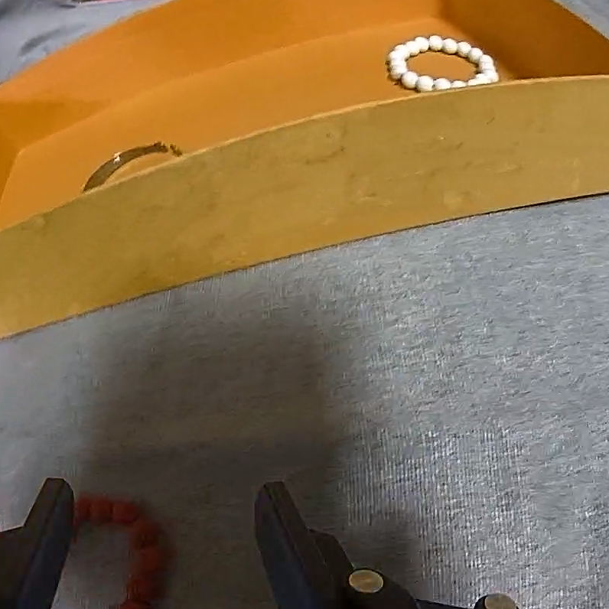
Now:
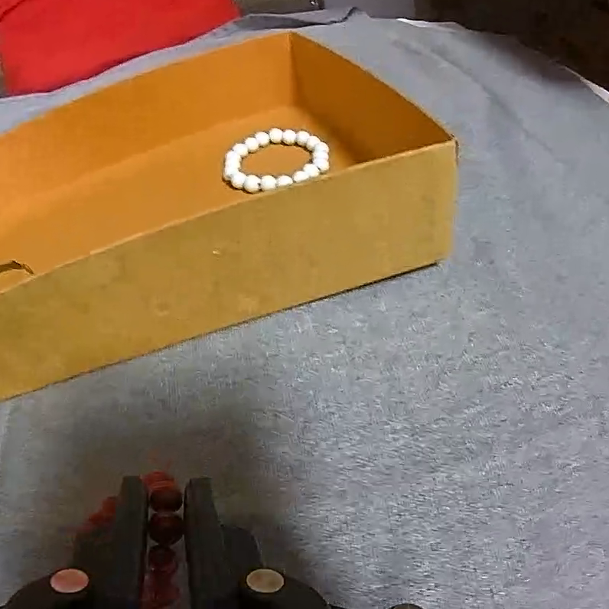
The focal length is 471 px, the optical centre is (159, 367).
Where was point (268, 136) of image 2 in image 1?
[428, 42]
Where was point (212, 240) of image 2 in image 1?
[438, 123]
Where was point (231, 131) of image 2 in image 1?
[381, 35]
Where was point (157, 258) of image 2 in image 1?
[381, 133]
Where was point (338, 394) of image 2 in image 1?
[545, 307]
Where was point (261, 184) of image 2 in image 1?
[435, 85]
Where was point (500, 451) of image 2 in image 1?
out of view
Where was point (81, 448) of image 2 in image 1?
[269, 346]
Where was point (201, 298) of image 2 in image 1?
[411, 187]
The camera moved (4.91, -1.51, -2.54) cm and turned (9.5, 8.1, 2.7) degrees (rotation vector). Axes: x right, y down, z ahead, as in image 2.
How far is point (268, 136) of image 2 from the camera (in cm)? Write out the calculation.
Match in image 1: (428, 42)
Lens distortion: too large to triangulate
Depth: about 27.0 cm
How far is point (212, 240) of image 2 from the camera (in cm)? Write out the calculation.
Match in image 1: (438, 123)
Lens distortion: too large to triangulate
Depth: about 16.5 cm
